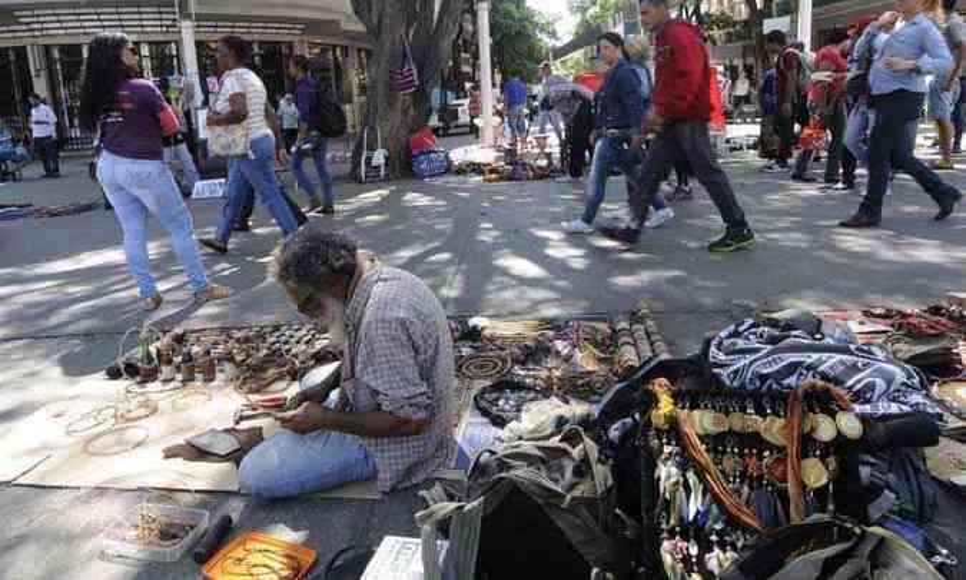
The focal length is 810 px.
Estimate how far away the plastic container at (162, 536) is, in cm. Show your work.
Opposite edges: (105, 530), (202, 534)
Real size ≈ 34.8 cm
Size in the image = √((202 - 105)² + (534 - 530)²) = 97 px
Depth = focal length · real size / size in the image = 810 · 34.8 / 97 = 290.6 cm
